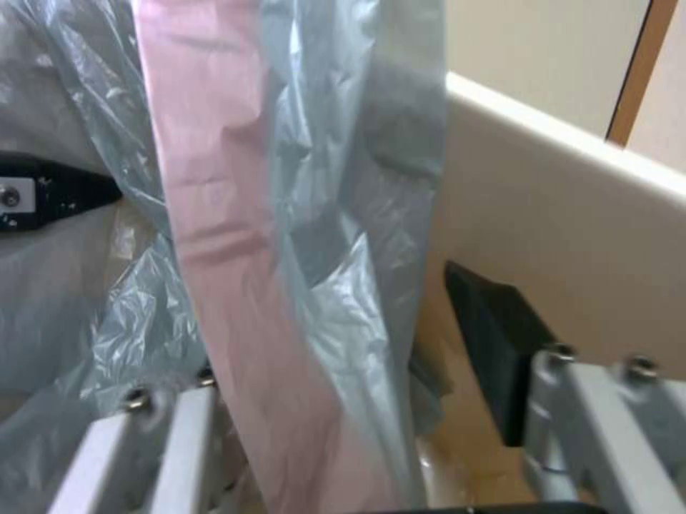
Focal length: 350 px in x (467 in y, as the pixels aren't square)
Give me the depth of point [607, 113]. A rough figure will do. 0.27 m
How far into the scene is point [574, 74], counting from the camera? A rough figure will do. 0.27 m
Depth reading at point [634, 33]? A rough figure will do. 0.24 m
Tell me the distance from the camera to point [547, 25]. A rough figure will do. 0.26 m
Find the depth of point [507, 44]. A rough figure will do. 0.28 m
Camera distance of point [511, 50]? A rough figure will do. 0.28 m
